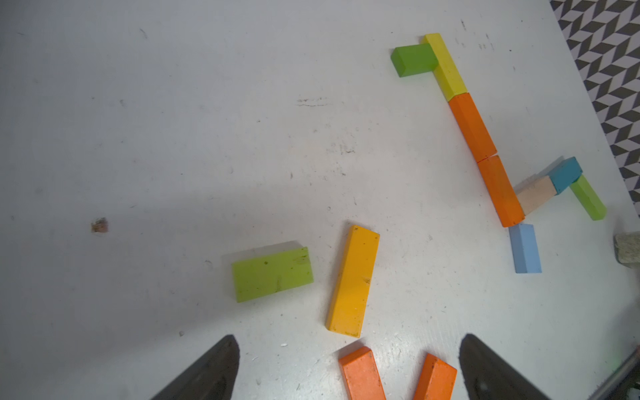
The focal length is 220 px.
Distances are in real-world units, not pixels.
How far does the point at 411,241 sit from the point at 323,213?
4.03 inches

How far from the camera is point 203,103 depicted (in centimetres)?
20.3

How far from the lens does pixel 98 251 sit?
0.521 ft

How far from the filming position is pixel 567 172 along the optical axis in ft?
1.154

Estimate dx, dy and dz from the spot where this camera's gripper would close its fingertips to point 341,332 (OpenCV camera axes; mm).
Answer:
(3, 45, 93)

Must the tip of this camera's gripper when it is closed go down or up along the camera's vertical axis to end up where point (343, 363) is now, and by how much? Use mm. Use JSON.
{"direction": "down", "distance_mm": 70}

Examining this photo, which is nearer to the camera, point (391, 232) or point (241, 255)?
point (241, 255)

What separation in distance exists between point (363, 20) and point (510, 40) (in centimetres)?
30.6

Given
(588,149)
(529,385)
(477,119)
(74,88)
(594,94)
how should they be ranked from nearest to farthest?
(529,385) < (74,88) < (477,119) < (588,149) < (594,94)

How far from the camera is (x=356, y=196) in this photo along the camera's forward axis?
0.774 ft

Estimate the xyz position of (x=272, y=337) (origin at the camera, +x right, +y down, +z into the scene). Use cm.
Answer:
(-5.3, 9.6, 18.4)

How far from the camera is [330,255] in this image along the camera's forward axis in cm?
21.4

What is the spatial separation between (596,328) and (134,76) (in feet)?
2.011

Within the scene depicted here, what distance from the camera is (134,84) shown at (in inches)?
7.42

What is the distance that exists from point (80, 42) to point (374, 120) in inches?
10.55

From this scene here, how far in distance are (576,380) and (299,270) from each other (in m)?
0.380

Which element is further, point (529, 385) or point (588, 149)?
point (588, 149)

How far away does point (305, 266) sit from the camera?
7.50 inches

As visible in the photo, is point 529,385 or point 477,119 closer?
point 529,385

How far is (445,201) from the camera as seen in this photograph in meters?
0.274

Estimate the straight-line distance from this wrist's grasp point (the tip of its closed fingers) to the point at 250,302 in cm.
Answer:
11.5

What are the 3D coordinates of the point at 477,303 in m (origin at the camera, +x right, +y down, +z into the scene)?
(0.161, 0.097, 0.258)

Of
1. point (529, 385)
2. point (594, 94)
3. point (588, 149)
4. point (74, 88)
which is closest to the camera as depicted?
point (529, 385)

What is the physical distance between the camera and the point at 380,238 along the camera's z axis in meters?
0.235

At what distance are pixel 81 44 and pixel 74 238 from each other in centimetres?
14.9

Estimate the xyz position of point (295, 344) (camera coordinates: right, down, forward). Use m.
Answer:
(-0.035, 0.105, 0.189)

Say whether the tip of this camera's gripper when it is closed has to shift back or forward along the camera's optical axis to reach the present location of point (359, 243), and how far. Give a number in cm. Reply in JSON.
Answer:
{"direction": "forward", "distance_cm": 11.7}
